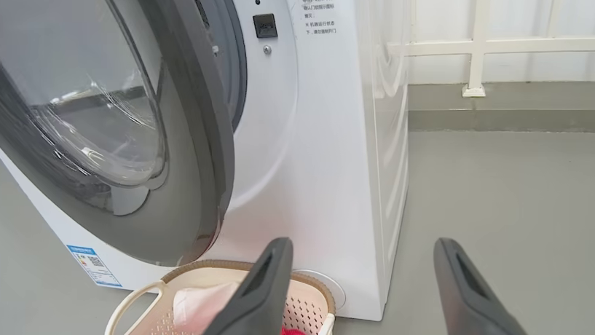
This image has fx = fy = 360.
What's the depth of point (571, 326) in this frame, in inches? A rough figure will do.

Around 18 in.

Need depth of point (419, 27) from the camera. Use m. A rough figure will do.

The depth is 1.08 m.

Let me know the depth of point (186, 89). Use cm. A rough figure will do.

About 25 cm.

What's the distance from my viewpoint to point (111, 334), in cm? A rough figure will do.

48 cm from the camera.

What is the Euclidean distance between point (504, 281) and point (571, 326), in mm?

Around 120 mm.

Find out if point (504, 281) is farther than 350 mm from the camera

yes

